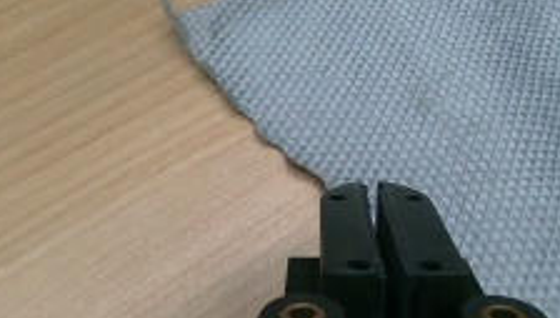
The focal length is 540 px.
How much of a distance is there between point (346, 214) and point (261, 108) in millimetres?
72

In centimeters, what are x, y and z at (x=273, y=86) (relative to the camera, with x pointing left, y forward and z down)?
(0.2, 16.5, -2.1)

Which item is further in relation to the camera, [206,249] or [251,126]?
[251,126]

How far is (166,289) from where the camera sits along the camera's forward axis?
0.133 m

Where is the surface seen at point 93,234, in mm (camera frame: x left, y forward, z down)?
(47, 141, 19)

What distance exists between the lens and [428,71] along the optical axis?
0.546 feet

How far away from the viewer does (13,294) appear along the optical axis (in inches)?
5.23

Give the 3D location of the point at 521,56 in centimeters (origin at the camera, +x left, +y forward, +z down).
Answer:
(-7.7, 17.0, -3.3)

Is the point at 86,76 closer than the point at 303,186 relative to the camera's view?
No

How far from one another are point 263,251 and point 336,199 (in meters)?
0.042

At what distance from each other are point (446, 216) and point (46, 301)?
0.337ft

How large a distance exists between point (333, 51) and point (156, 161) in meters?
0.064

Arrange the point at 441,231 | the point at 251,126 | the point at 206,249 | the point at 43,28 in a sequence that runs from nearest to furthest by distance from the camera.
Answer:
the point at 441,231 < the point at 206,249 < the point at 251,126 < the point at 43,28

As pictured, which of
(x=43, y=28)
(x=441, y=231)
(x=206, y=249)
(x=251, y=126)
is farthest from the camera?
(x=43, y=28)

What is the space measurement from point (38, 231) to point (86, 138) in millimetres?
29

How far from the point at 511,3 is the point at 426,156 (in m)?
0.073

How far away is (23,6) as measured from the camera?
18.7 centimetres

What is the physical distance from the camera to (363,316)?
7.6 centimetres

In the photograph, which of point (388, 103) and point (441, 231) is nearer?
point (441, 231)

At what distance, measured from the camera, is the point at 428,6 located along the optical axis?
0.184 metres

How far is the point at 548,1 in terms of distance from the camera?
7.32 inches

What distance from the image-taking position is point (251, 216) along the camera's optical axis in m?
0.144

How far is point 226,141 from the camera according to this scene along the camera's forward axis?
157mm
